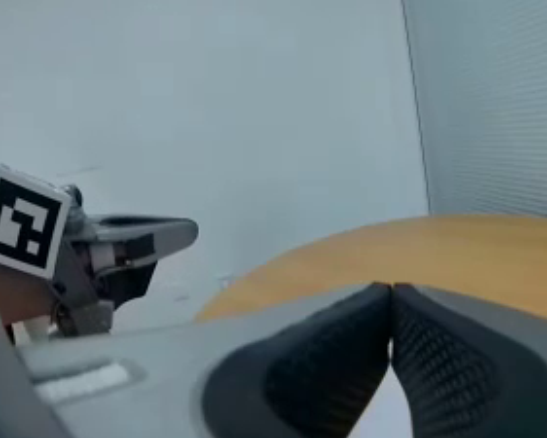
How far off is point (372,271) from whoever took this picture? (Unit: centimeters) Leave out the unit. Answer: 68.7
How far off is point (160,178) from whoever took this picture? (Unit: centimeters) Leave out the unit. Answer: 161.4
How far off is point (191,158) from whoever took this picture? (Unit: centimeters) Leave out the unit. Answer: 158.5
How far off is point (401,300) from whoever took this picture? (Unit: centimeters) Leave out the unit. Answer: 10.3
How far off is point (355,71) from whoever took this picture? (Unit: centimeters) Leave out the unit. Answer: 144.3
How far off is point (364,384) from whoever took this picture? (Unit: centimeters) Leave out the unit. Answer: 10.7
